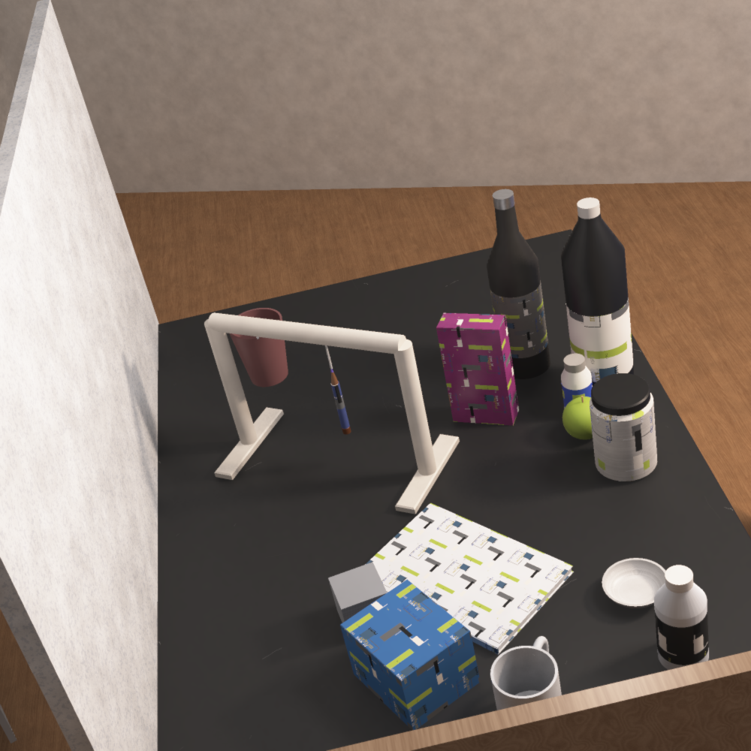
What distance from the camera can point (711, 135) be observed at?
3967mm

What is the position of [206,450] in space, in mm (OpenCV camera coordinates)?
(-260, 116, 1932)

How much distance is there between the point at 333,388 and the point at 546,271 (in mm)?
579

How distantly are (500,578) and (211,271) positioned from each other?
9.013ft

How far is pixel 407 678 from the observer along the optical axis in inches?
54.69

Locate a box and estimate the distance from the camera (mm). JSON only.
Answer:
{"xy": [411, 653], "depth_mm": 1412}

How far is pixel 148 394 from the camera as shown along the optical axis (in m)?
1.987

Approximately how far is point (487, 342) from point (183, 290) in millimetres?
2477

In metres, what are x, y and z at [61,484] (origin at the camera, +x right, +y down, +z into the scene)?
(-0.329, 0.115, 1.323)

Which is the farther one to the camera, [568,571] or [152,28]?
[152,28]

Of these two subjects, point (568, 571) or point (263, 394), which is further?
point (263, 394)

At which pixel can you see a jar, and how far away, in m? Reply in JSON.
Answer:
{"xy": [623, 427], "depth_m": 1.646}

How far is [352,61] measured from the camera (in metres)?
4.175

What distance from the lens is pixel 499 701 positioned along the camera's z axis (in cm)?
137.8

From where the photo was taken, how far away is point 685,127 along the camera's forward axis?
13.042ft

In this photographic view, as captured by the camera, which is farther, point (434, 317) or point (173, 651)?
point (434, 317)

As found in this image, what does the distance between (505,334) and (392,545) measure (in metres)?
0.343

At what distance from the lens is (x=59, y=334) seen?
1473 mm

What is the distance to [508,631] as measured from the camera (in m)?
1.516
